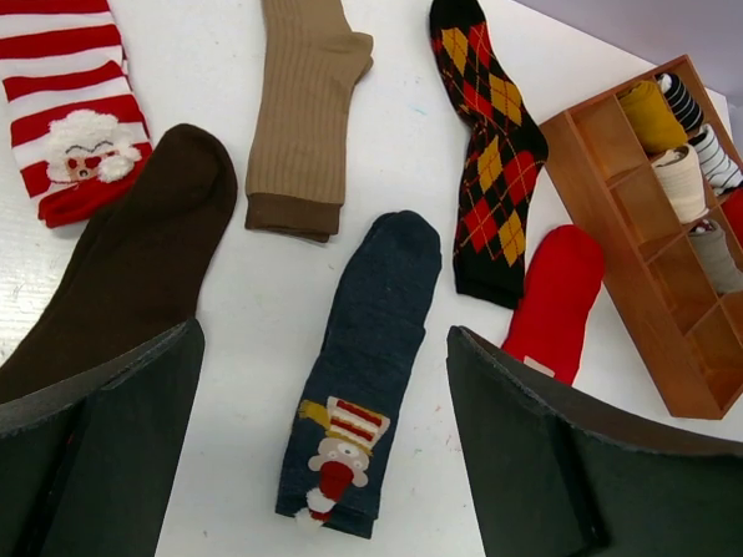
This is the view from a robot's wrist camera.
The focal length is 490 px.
Left/right direction to push the red-white striped sock @ <57, 87> to the navy sock @ <363, 374>: right.
The navy sock @ <363, 374> lies, in relation to the dark brown sock @ <132, 274>, on the right side of it in the image.
For the navy sock @ <363, 374> versus the dark brown sock @ <132, 274> in the camera frame, the vertical direction is down.
